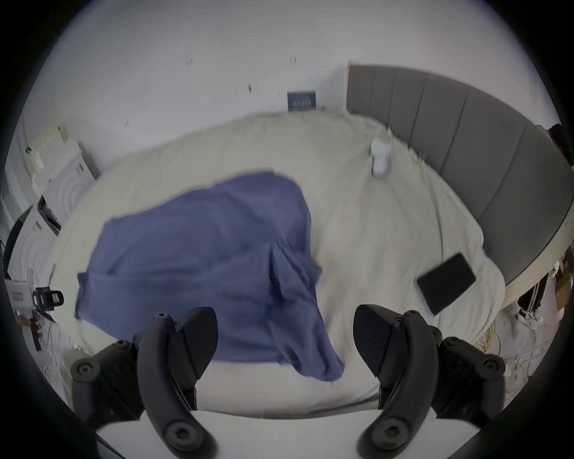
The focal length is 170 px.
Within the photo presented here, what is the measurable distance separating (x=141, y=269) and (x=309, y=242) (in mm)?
331

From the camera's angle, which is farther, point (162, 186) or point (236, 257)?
point (162, 186)

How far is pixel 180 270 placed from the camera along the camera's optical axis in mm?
249

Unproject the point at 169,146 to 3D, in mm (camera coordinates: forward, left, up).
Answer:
(727, 657, 468)

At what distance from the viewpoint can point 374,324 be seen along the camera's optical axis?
73 millimetres

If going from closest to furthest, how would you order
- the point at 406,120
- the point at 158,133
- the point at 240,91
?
1. the point at 406,120
2. the point at 240,91
3. the point at 158,133

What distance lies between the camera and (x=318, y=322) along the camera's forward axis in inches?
7.19

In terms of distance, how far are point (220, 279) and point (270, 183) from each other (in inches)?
8.22

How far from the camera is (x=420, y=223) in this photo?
26.9 centimetres

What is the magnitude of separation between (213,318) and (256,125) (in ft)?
2.657

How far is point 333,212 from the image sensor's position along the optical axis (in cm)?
30.2

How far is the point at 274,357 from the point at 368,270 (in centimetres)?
17.9

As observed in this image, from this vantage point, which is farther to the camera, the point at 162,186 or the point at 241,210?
the point at 162,186

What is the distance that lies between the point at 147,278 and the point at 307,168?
0.421 meters

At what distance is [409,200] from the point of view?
0.999 ft

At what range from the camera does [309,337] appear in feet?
0.550

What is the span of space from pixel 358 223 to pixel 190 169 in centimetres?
50.4

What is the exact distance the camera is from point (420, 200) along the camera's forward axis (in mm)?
303

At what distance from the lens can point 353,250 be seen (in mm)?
253

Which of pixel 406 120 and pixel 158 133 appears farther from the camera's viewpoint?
pixel 158 133

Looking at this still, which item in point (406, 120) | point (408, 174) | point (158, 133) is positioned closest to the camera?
point (408, 174)

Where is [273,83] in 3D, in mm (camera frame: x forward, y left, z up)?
(775, 80, 881)

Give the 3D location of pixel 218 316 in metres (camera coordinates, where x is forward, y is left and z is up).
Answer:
(0.202, 0.094, -0.119)
